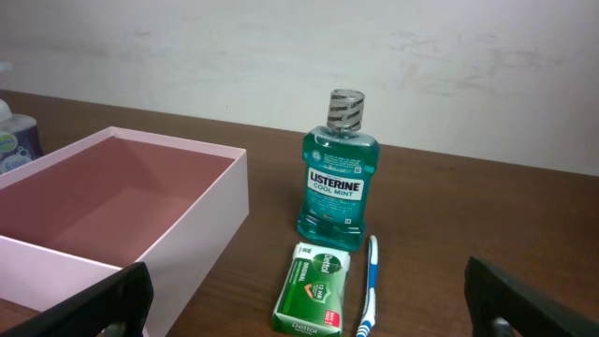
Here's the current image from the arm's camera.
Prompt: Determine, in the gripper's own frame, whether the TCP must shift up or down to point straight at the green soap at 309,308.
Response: down

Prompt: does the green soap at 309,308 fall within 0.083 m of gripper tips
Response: No

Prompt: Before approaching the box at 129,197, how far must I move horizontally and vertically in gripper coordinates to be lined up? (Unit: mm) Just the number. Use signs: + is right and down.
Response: -231, 139

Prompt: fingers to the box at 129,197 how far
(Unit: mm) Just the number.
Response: 393

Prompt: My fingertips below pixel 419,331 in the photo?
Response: No

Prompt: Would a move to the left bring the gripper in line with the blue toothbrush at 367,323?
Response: No

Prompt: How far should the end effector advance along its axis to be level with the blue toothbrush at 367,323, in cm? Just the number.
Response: 10.7

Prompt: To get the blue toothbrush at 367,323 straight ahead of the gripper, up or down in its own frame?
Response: down

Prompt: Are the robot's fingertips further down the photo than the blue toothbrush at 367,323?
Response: No

